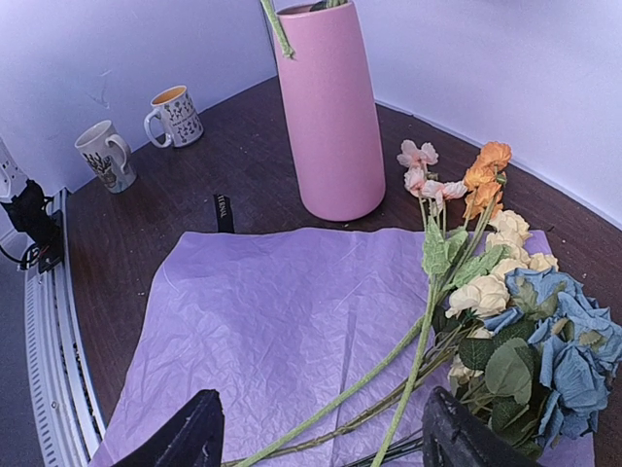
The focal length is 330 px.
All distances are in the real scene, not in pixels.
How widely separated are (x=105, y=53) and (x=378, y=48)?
2.107 feet

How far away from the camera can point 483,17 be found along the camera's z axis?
39.4 centimetres

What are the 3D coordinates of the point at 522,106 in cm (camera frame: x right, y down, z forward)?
(33.0, -20.0, 43.1)

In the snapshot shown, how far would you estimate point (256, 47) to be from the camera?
2.797 feet

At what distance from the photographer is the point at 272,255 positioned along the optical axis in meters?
0.415

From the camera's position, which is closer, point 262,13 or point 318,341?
point 318,341

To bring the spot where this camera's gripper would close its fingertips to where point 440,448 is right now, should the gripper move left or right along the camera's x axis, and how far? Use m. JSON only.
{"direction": "right", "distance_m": 0.034}

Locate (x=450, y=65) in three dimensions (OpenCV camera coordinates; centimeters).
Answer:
(23.8, -29.4, 50.1)

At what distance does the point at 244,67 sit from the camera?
2.849 feet

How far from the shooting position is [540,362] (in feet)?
0.658

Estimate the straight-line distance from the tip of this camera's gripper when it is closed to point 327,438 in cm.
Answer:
22.3

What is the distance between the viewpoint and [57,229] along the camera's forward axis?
55.8 centimetres

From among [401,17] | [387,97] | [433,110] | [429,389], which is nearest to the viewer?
[429,389]

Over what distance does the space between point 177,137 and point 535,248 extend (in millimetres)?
698

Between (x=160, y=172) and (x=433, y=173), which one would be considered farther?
(x=160, y=172)

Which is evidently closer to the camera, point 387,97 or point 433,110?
point 433,110

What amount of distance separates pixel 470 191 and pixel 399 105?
315mm

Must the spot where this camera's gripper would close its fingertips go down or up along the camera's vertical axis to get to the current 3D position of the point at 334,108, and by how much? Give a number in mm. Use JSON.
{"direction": "up", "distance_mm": 182}

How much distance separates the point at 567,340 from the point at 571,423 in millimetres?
71

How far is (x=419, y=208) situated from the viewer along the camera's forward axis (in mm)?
447

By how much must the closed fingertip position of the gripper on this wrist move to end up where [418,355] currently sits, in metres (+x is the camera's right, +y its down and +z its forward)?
(0.092, 0.059, 0.187)

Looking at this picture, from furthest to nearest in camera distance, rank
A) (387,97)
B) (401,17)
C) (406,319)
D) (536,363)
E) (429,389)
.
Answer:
(387,97) → (401,17) → (406,319) → (429,389) → (536,363)

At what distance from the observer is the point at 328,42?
10.97 inches

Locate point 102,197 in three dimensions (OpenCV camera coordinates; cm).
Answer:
(-47.2, -7.4, 62.2)

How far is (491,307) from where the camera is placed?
0.867 ft

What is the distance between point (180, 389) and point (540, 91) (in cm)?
63.0

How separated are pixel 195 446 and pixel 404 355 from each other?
282 mm
